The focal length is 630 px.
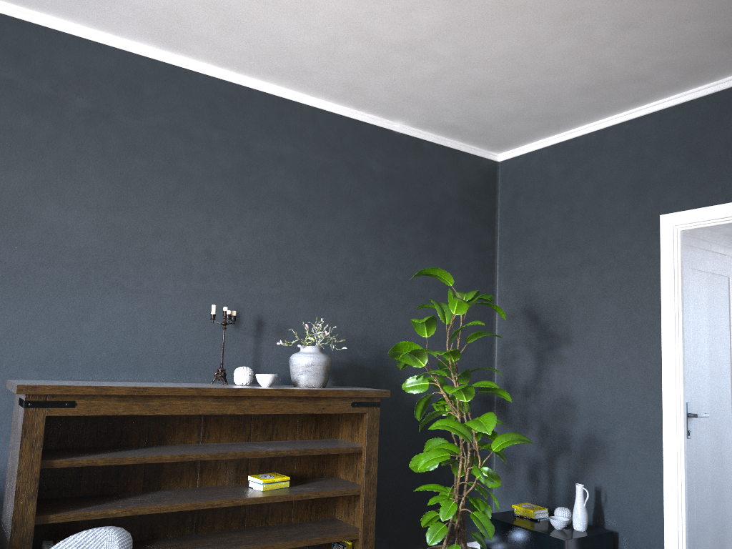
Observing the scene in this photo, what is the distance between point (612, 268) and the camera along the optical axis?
407 centimetres

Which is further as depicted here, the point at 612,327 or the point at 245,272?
the point at 612,327

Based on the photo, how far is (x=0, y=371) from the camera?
3.00m

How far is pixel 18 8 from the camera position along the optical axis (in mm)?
3144

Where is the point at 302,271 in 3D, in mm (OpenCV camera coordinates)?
(-398, -79, 3946)

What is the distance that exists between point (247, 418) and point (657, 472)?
239 cm

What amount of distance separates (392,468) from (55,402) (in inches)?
88.2

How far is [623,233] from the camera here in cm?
403

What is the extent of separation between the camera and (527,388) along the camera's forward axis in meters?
4.54

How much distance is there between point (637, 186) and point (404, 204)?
1.51 metres

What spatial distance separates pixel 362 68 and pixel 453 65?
52 centimetres

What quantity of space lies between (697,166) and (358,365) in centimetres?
236

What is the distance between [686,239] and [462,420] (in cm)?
192

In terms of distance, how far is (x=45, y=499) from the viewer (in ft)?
9.86

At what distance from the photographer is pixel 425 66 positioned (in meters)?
3.59

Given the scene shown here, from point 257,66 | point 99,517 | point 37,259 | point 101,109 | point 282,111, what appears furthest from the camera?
point 282,111

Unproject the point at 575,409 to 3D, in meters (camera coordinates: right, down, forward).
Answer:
(1.38, 0.83, 4.19)

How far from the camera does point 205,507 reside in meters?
3.10

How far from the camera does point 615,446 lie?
392 cm

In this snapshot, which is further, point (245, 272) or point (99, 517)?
point (245, 272)

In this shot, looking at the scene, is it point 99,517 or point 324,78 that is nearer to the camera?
point 99,517

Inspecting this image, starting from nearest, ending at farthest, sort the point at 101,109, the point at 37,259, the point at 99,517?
the point at 99,517, the point at 37,259, the point at 101,109

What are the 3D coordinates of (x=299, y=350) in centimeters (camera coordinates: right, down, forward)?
(-41, 41, 389)
